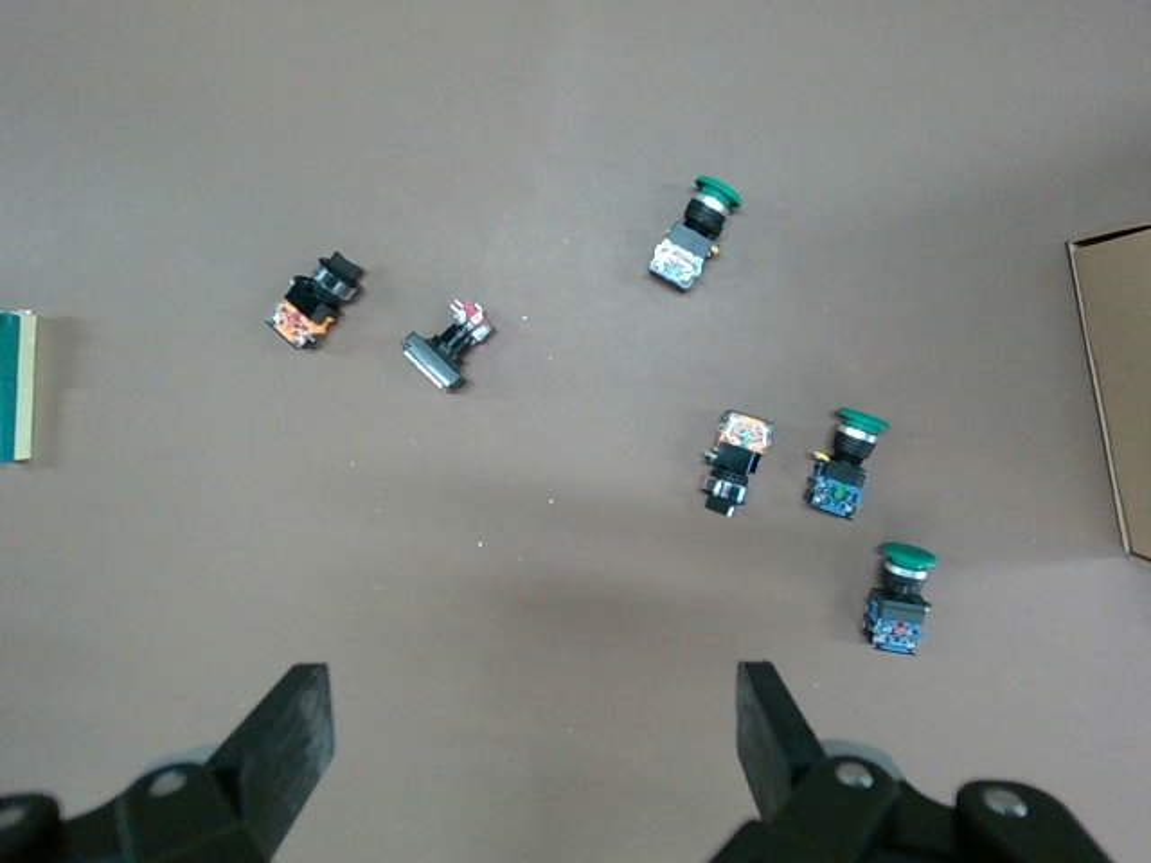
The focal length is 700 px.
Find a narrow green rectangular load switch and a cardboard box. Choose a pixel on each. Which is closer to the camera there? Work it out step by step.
Narrow green rectangular load switch: at (18, 324), depth ≈ 54.8 cm
Cardboard box: at (1112, 261), depth ≈ 47.5 cm
Comparison: 47.5 < 54.8
Closer to the camera: cardboard box
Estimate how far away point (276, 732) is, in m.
0.12
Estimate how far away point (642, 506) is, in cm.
54.9
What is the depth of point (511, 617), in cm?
56.3
